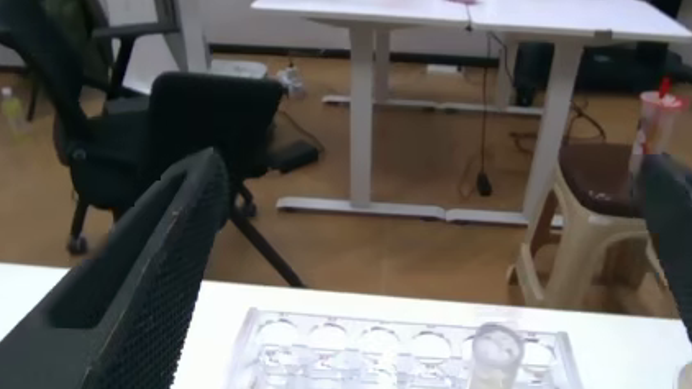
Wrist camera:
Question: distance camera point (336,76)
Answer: 3002mm or so.

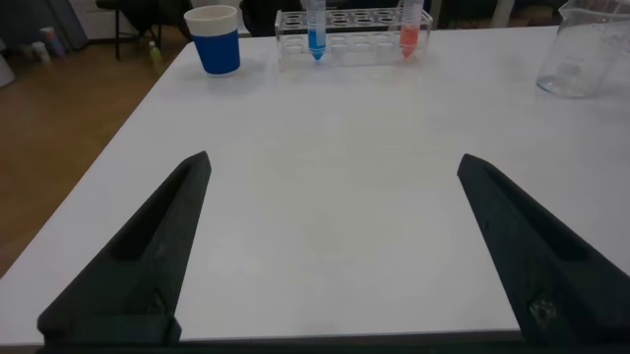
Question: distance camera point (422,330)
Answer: 210mm or so.

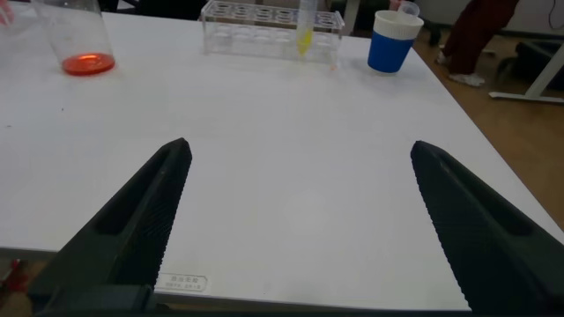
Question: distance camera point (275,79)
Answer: 464mm or so.

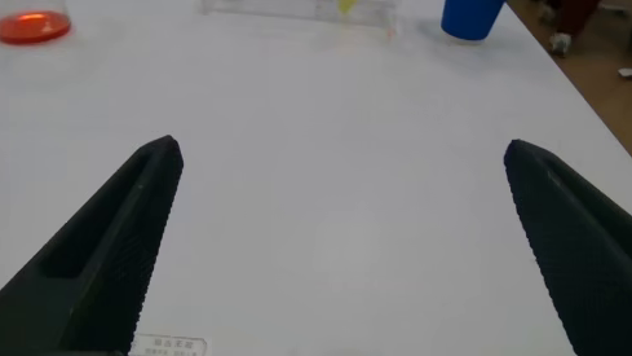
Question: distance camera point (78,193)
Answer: 287mm or so.

